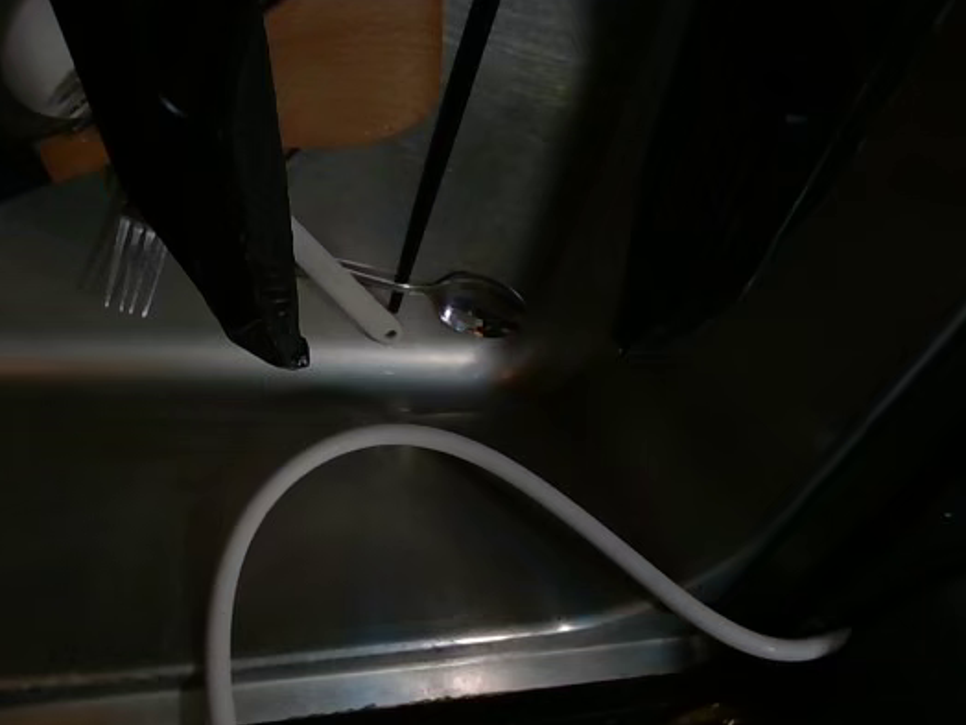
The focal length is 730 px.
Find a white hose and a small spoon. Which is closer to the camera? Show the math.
White hose: pixel (384, 436), depth: about 38.2 cm
Small spoon: pixel (474, 303), depth: about 44.2 cm
Compare the depths: 38.2 < 44.2
Closer: white hose
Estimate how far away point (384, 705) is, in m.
0.344
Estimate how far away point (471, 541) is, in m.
0.390
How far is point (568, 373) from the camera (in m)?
0.443
